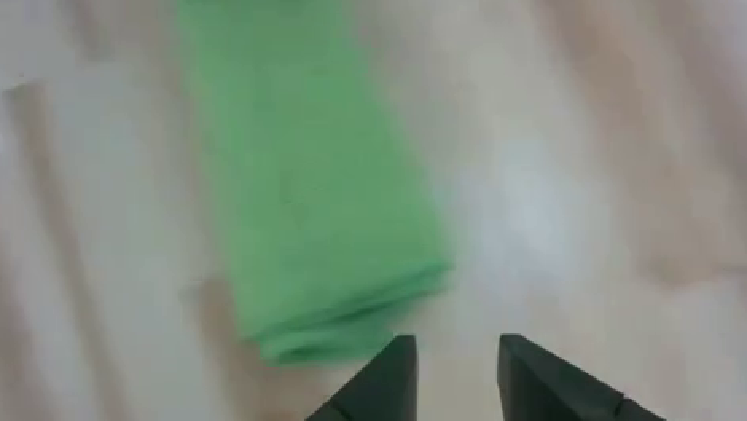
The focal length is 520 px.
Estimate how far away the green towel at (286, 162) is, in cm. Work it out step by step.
True size: about 7.9 cm
Edge pixels: (205, 179), (403, 139)
Size in pixels = sqrt((403 - 205)^2 + (179 - 139)^2) = 202 px
Depth = focal length * true size / size in pixels = 520 * 7.9 / 202 = 20.3 cm
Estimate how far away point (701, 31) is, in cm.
22.1
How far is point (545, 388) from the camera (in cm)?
7.9
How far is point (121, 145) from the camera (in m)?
0.201
